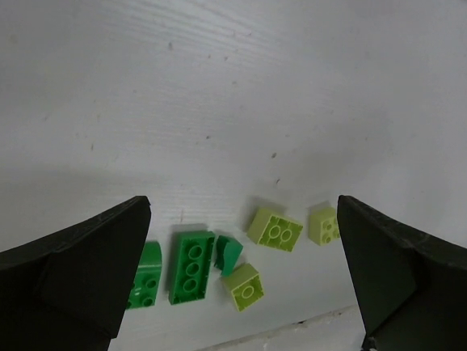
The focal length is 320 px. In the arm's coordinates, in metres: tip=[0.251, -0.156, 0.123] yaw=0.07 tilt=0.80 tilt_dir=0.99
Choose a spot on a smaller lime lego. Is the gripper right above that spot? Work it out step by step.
Smaller lime lego: pixel (324, 230)
Where the gripper would land: (167, 154)
Offset right in the image ≈ 0.156 m
Offset up in the image ≈ -0.099 m
Image right, in the arm's axes = (cos(yaw), sin(yaw)) = (cos(0.07), sin(0.07)) = (0.998, 0.070)
Image up, in the arm's axes = (-sin(yaw), cos(yaw)) = (-0.070, 0.998)
Move = offset right × image right + offset up × image up = 0.156 × (0.998, 0.070) + (-0.099) × (-0.070, 0.998) = (0.163, -0.088) m
Goal = tip + move = (0.251, -0.156) + (0.163, -0.088) = (0.414, -0.244) m
Distance to move = √(0.163² + (-0.088)²) = 0.185 m
Lined up (within 0.02 m)? 0.185 ≥ 0.02, so no
